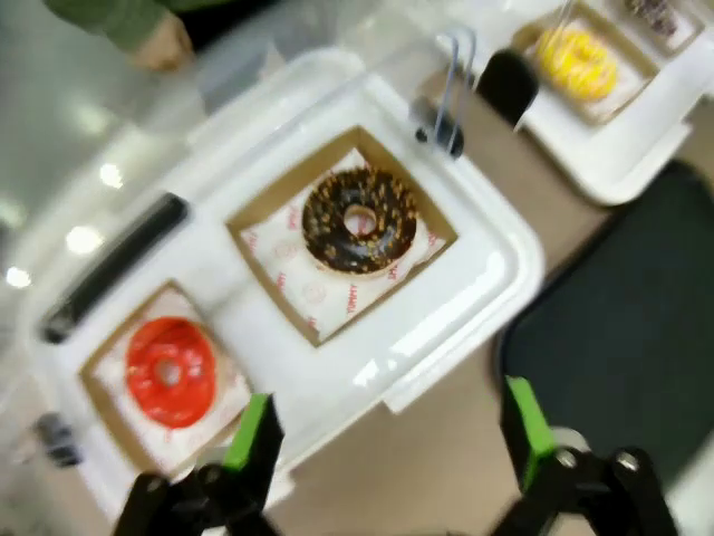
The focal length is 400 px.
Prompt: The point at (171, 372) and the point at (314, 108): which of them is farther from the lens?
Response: point at (314, 108)

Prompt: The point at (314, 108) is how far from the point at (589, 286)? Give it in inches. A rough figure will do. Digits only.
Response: 12

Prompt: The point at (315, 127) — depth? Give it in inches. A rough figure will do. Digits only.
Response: 14

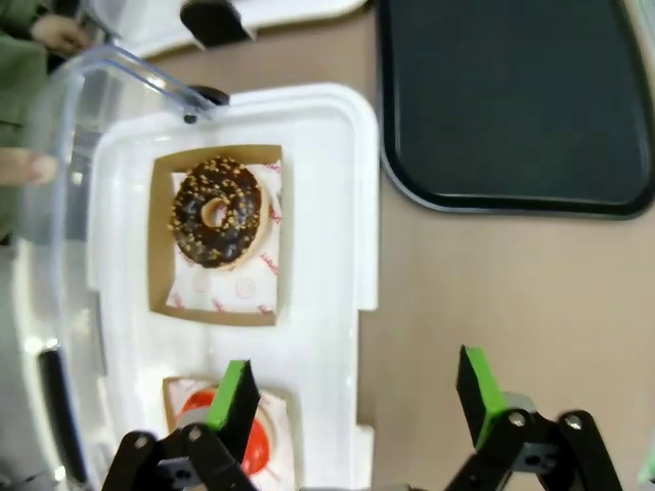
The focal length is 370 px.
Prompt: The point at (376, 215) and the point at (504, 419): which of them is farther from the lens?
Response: point at (376, 215)

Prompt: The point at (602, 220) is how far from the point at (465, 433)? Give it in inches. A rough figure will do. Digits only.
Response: 9

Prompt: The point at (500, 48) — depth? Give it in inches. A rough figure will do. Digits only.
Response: 11

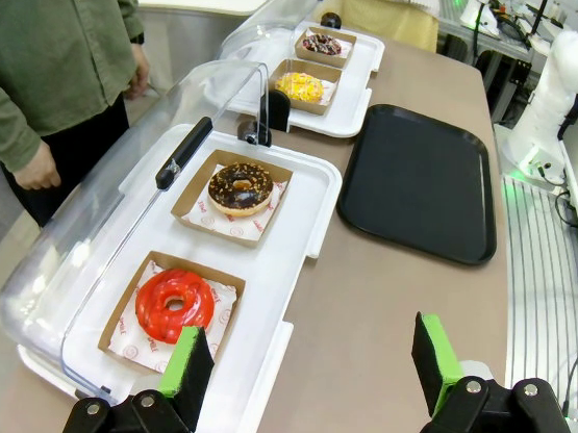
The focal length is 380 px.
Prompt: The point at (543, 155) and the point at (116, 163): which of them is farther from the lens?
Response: point at (543, 155)

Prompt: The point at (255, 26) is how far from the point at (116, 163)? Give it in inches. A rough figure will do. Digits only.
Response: 17

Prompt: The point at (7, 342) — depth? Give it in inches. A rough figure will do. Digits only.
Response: 42

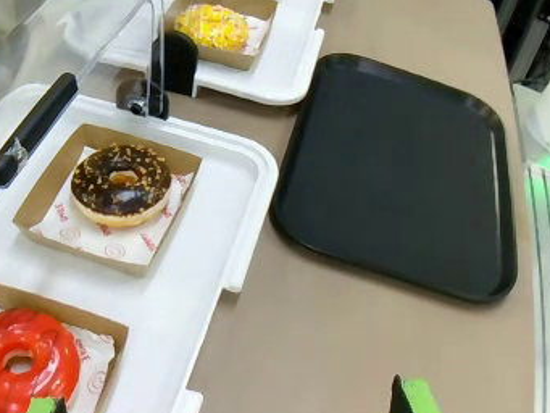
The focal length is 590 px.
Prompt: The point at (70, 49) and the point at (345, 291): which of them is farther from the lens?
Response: point at (345, 291)

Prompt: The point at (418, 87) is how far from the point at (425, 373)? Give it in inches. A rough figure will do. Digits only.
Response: 16

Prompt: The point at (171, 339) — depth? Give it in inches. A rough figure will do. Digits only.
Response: 18

